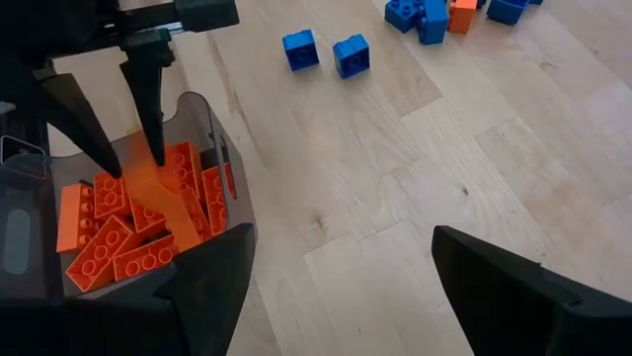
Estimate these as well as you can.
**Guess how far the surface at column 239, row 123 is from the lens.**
343 mm

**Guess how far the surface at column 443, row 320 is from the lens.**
247 mm

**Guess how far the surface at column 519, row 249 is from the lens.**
255 mm

